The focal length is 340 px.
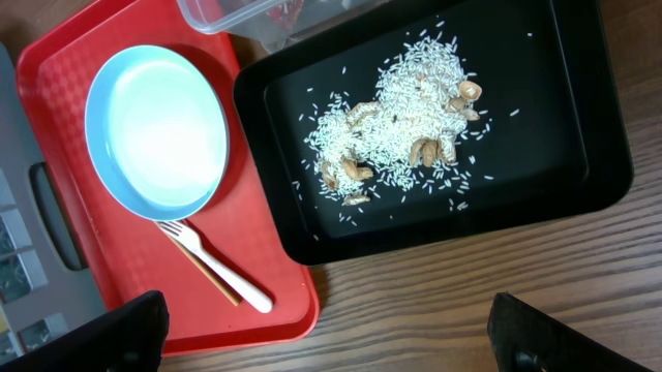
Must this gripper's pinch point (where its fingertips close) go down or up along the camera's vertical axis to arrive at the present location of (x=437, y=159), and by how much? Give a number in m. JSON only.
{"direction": "up", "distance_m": 0.057}

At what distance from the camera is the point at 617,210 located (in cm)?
26.3

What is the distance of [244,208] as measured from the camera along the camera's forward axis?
36.0cm

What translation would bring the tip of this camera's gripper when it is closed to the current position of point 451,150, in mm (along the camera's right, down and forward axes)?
(104, -64, 187)

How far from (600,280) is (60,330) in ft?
1.89

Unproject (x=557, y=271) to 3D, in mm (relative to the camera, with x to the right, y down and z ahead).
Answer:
(196, 74, 284)

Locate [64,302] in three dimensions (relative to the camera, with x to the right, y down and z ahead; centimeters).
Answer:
(-32.9, 14.7, 41.5)

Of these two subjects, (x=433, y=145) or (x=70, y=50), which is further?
(x=70, y=50)

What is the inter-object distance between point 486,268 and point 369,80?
0.20m

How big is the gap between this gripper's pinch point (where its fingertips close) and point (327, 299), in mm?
273

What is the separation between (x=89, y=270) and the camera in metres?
0.44

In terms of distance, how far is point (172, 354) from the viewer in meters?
0.42

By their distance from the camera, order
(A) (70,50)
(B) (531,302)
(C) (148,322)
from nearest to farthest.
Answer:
(C) (148,322) → (B) (531,302) → (A) (70,50)

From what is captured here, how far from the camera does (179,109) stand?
356 mm

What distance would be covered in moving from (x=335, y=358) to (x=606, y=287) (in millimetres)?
261

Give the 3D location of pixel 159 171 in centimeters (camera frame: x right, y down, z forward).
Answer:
(-19.1, -1.6, 38.0)

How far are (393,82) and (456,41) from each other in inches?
2.28

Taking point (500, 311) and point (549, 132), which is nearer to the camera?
point (500, 311)

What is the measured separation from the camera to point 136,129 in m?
0.38

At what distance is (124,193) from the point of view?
39.1 cm

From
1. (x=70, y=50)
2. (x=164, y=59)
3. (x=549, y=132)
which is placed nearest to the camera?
(x=549, y=132)

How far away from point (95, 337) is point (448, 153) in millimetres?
269

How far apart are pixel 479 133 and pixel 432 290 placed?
0.15 metres

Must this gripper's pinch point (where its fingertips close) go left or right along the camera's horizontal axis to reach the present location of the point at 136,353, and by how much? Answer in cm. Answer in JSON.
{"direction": "left", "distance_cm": 4.6}

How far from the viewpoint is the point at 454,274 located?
0.31m

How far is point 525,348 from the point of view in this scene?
7.8 centimetres

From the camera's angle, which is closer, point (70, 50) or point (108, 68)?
point (108, 68)
